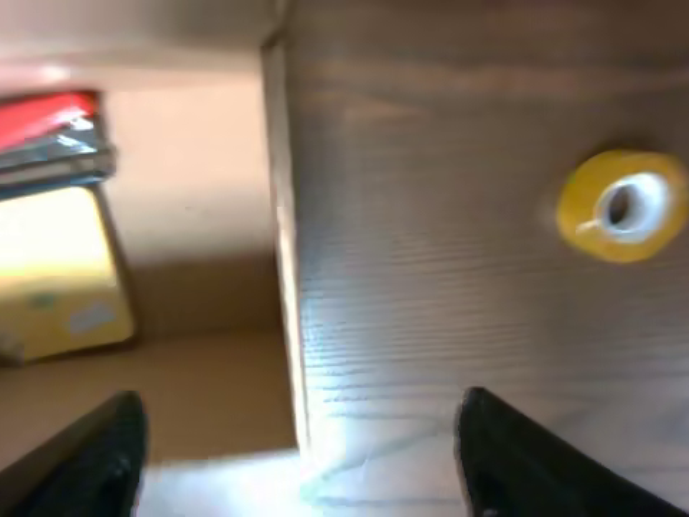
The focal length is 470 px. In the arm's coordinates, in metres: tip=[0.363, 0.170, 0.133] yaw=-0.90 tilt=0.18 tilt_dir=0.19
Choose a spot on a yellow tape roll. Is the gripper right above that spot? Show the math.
Yellow tape roll: pixel (626, 193)
Going straight down, the gripper lands at: (282, 326)
Offset right in the picture ≈ 0.187 m
Offset up in the picture ≈ 0.027 m
Picture right, in the arm's axes = (cos(yaw), sin(yaw)) = (cos(-0.90), sin(-0.90)) = (0.622, -0.783)
Picture up, in the arm's axes = (-sin(yaw), cos(yaw)) = (0.783, 0.622)
Move = offset right × picture right + offset up × picture up = 0.187 × (0.622, -0.783) + 0.027 × (0.783, 0.622) = (0.137, -0.130) m
New position = tip + move = (0.363, 0.170) + (0.137, -0.130) = (0.500, 0.040) m
Distance to move = √(0.137² + (-0.130)²) = 0.189 m
Lined up (within 0.02 m)? 0.189 ≥ 0.02, so no
